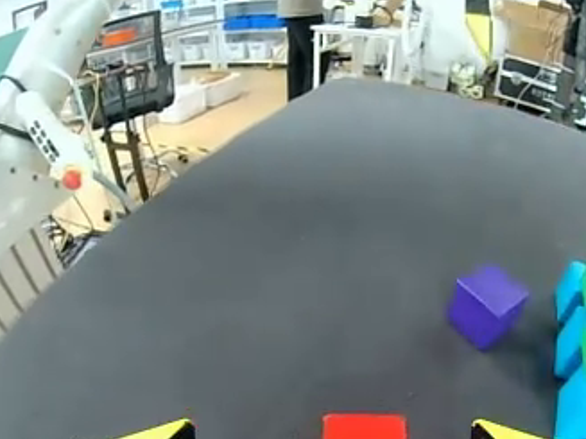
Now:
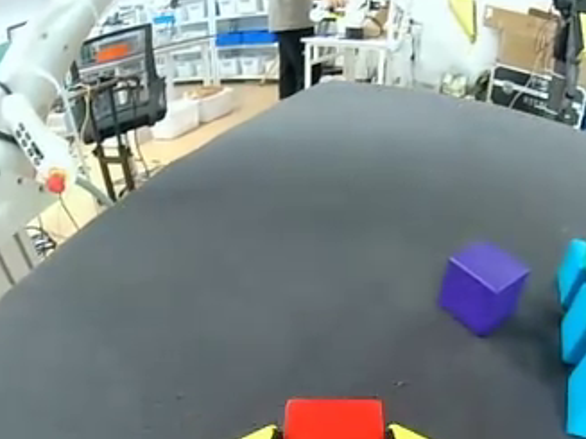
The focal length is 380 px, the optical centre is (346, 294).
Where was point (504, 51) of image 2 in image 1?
[513, 42]
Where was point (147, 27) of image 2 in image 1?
[156, 14]
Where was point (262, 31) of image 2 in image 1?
[270, 16]
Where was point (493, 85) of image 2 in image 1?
[502, 75]
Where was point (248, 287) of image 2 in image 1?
[271, 299]
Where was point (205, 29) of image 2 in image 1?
[212, 13]
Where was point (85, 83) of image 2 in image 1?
[93, 70]
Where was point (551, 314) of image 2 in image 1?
[547, 329]
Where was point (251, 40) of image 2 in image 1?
[259, 25]
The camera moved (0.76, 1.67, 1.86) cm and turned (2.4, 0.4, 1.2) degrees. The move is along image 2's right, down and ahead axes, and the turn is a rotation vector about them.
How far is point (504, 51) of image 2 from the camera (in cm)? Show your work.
Same point in image 1: (513, 42)
Lens distortion: too large to triangulate
Estimated depth ≈ 292.1 cm
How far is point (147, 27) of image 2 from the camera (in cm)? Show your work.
Same point in image 1: (156, 14)
Lens distortion: too large to triangulate
Estimated depth ≈ 123.2 cm
